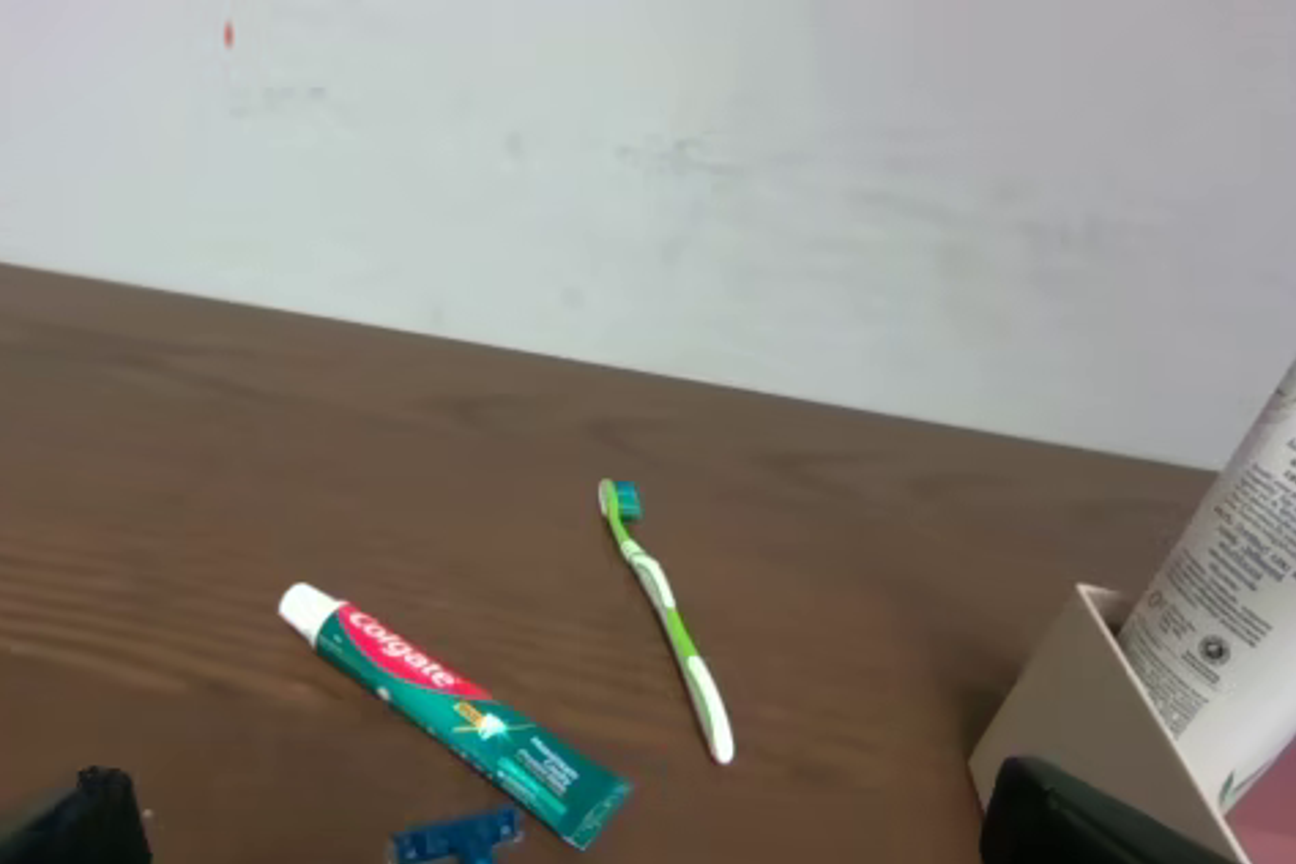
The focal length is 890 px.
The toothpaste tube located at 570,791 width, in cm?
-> 2.3 cm.
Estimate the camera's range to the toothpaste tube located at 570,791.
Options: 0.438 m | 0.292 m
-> 0.292 m
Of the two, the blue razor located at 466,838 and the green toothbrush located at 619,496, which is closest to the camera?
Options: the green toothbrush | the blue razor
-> the blue razor
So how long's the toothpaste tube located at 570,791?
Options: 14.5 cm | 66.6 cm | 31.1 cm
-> 14.5 cm
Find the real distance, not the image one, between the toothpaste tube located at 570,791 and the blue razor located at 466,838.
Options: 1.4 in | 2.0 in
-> 1.4 in
